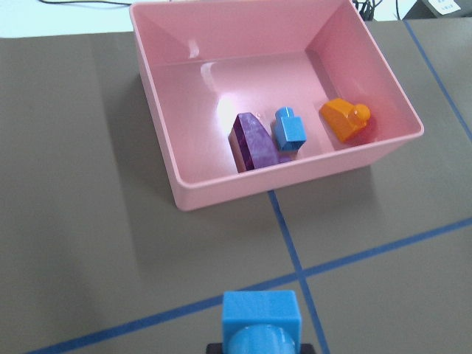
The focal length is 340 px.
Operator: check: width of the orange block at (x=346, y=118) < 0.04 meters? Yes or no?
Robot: No.
